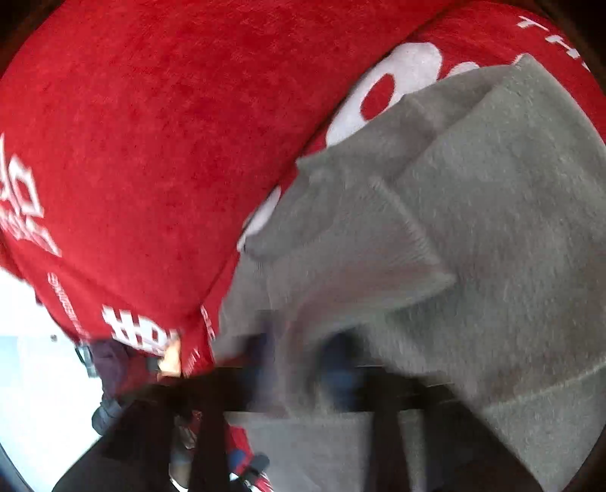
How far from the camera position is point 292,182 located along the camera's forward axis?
0.682 ft

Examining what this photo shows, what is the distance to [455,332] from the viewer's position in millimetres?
89

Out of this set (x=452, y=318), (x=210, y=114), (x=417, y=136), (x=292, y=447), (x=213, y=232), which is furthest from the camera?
(x=213, y=232)

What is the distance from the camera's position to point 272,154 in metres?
0.20

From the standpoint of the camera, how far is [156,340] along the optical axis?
57.2 cm

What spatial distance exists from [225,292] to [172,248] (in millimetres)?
111

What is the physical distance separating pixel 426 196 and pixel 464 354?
0.264 feet

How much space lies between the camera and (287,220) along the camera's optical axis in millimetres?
211

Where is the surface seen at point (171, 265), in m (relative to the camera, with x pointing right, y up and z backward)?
(-0.178, -0.011, -0.293)

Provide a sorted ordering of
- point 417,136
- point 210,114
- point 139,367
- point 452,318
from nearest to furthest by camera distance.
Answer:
point 452,318, point 417,136, point 210,114, point 139,367

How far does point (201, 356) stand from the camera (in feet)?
1.66

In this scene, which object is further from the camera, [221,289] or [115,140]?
[221,289]

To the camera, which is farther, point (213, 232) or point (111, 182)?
point (213, 232)

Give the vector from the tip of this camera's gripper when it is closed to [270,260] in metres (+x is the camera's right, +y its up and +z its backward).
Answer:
(-0.029, 0.034, -0.102)

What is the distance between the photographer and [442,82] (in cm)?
9.1

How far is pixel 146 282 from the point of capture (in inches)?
12.44

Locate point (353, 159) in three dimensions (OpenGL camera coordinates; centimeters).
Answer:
(3.9, 6.9, -15.1)

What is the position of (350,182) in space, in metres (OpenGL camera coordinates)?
(0.036, 0.053, -0.155)

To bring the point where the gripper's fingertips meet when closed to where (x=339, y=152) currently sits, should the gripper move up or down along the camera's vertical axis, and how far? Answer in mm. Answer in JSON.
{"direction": "up", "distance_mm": 114}

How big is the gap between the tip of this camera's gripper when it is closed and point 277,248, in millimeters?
107

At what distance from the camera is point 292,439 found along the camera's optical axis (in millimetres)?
178

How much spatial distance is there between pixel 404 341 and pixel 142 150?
23.2 cm

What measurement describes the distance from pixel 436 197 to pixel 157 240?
279 mm

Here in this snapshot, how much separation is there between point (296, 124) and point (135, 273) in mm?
305

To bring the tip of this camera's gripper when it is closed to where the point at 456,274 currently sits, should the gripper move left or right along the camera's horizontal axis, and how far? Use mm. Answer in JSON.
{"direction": "right", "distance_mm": 72}

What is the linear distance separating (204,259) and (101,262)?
6.82 inches

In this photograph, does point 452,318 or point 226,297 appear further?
point 226,297
